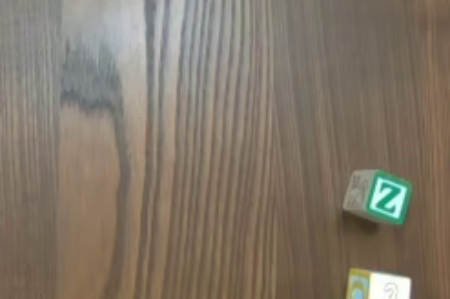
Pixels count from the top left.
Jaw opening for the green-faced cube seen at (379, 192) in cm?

4.0

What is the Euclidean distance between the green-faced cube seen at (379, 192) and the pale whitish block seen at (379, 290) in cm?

6.5

